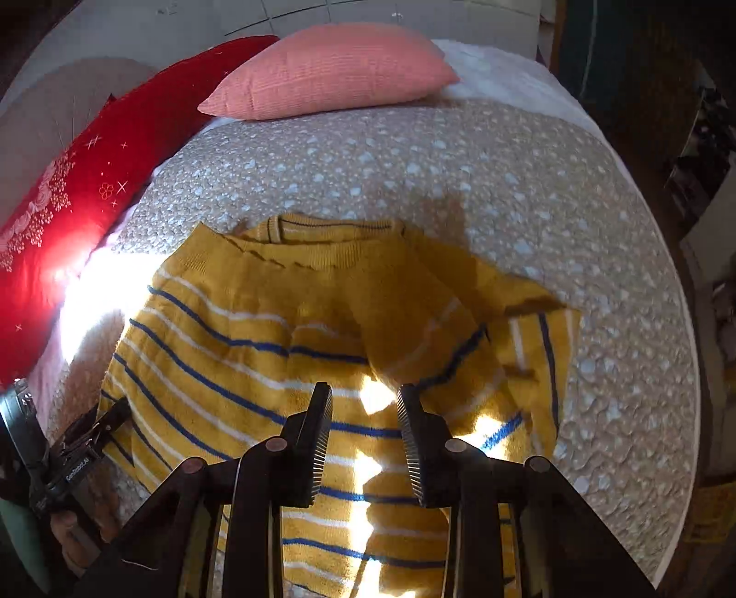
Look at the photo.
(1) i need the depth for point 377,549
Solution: It's about 13.4 cm away.
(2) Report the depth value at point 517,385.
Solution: 15.9 cm from the camera.
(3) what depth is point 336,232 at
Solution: I'd estimate 24.0 cm.
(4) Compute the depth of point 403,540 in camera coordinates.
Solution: It's 13.4 cm away.
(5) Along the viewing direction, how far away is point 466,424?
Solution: Its depth is about 14.2 cm.
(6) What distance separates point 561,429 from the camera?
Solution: I'd estimate 16.3 cm.
